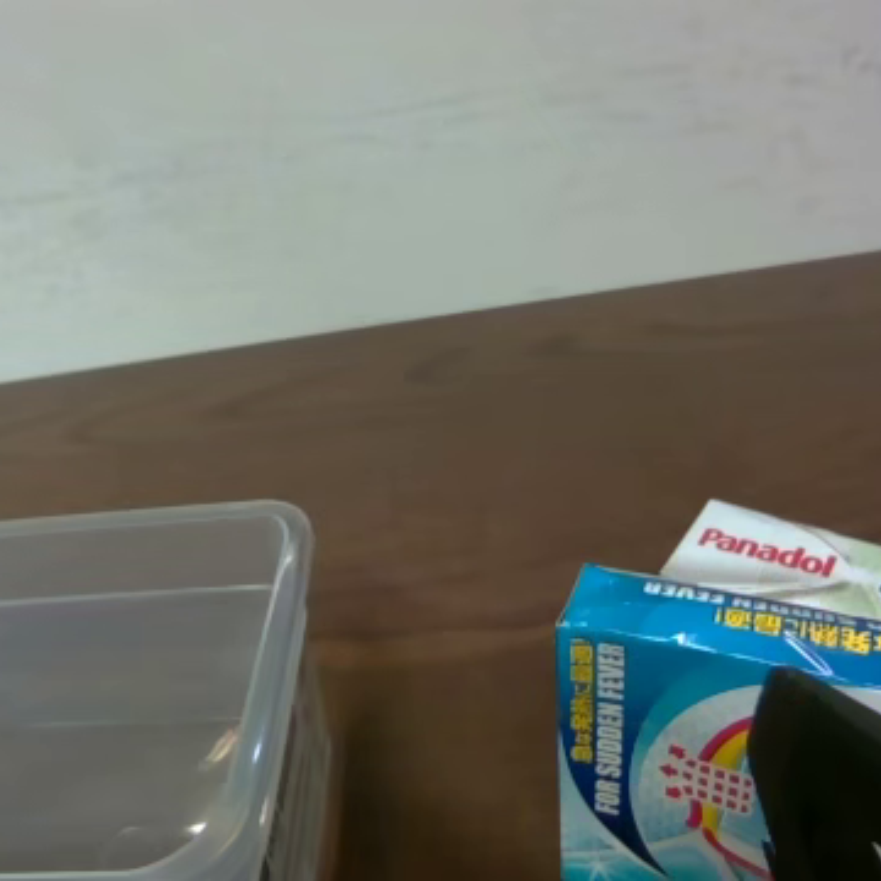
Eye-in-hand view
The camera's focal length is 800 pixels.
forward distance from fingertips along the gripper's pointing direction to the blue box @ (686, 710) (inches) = 3
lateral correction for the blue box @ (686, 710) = right
